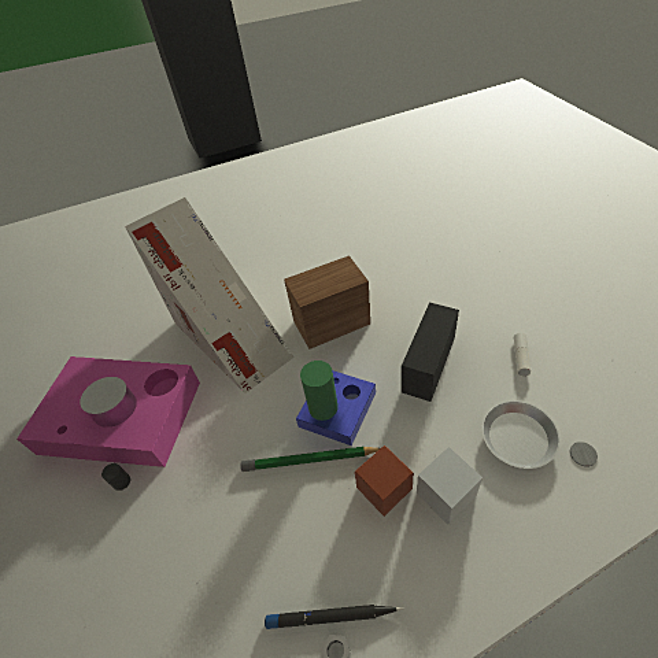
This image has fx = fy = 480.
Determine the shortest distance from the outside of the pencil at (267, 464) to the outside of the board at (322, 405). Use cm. 0.5 cm.
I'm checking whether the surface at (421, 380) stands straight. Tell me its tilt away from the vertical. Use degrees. 0°.
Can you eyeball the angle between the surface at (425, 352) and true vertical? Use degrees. 90°.
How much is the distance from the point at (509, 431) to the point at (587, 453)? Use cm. 7.3 cm.
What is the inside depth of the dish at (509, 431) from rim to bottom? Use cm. 0.9 cm.
